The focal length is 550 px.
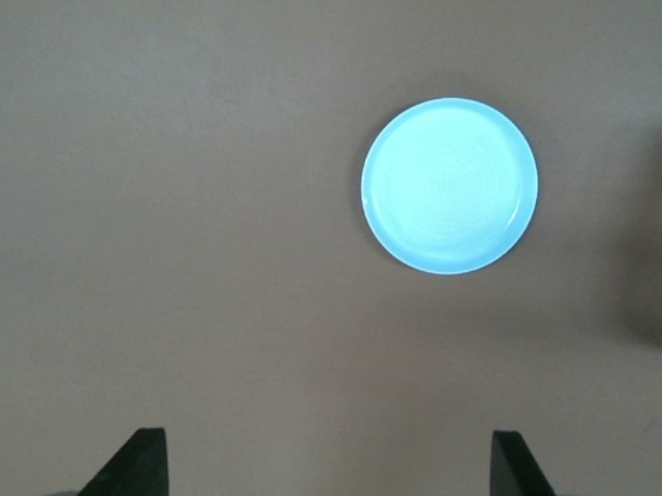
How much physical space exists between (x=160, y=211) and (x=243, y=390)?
0.743 feet

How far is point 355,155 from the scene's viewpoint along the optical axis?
1.949ft

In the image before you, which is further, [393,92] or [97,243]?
[97,243]

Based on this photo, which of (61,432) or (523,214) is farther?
(61,432)

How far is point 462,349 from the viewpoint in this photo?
0.62 meters

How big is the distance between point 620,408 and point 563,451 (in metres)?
0.08

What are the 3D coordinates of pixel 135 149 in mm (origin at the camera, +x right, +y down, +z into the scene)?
(-213, -107, 613)

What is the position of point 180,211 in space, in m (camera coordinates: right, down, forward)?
(-0.166, -0.040, 0.620)

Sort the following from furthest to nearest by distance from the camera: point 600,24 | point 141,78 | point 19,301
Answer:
1. point 19,301
2. point 141,78
3. point 600,24

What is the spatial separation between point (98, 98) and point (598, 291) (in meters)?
0.59

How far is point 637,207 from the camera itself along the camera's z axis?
22.73 inches

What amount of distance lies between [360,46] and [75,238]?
38.2 cm

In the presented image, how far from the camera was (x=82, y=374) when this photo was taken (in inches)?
26.15

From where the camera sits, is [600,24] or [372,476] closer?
[600,24]

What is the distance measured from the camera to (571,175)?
1.895 feet

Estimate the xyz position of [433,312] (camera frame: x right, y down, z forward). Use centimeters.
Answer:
(11.6, 7.3, 61.7)

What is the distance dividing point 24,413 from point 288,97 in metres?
0.49

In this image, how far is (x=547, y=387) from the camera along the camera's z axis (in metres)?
0.62

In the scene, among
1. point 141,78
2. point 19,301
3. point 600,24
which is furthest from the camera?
point 19,301

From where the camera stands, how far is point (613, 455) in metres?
0.63

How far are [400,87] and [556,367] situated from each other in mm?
362

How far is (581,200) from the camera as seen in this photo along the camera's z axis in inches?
22.89

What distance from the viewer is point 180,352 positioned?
649 mm
